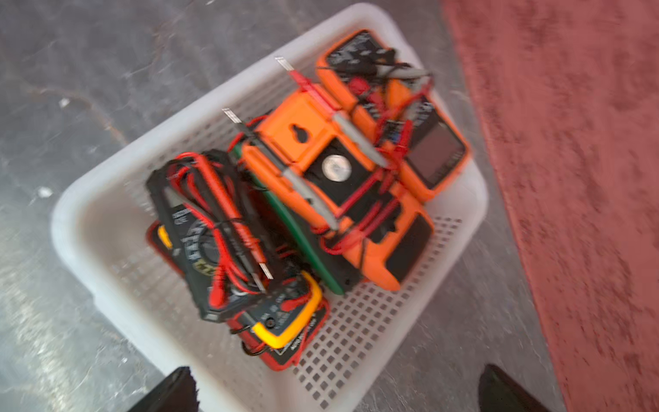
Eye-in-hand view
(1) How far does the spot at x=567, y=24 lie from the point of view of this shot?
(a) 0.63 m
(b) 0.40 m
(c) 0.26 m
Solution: b
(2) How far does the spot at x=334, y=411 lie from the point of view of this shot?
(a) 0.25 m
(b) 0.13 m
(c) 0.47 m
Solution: a
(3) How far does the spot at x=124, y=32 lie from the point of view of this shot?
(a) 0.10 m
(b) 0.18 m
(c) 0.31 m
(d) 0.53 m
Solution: c
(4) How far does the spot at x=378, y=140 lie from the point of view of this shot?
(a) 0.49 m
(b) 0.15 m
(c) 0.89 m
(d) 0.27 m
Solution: d
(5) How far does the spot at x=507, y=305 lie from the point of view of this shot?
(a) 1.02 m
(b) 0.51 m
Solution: b
